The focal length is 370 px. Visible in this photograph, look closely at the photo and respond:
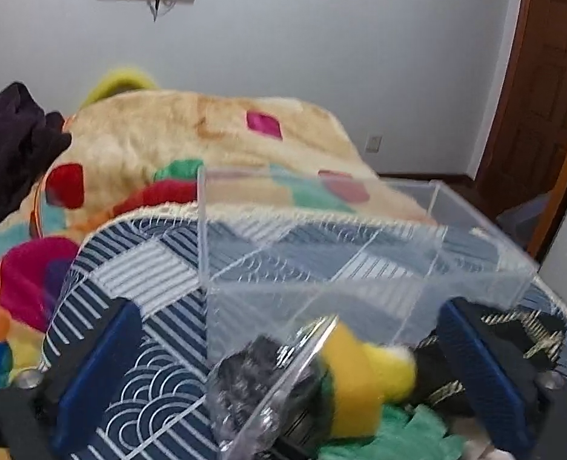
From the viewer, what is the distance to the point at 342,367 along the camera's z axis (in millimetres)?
168

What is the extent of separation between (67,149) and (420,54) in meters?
1.80

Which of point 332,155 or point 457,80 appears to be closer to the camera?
point 332,155

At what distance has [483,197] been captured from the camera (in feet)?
7.33

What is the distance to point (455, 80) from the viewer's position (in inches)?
75.70

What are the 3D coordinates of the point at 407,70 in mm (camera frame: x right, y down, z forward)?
(663, -843, 1783)

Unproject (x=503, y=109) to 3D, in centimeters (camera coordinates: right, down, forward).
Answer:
(140.3, -74.1, 199.1)

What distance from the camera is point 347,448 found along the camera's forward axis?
164 millimetres

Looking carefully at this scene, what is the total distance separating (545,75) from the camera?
5.314ft

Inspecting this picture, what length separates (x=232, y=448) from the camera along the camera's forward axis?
125mm

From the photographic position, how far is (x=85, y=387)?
70mm

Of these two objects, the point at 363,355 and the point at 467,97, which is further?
the point at 467,97

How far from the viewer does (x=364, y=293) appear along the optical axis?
0.703ft

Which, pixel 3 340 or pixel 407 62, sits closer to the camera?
pixel 3 340

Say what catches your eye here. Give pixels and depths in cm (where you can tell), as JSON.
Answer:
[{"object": "clear plastic box", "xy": [351, 243]}, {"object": "yellow sponge", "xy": [351, 381], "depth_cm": 16.1}, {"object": "yellow plush toy", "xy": [394, 365], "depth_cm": 20.1}, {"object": "colourful fleece blanket", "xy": [200, 144], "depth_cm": 72.2}]

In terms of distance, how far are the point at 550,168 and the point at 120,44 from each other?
225.0cm

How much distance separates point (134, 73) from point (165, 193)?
43.93 inches

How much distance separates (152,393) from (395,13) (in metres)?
1.93
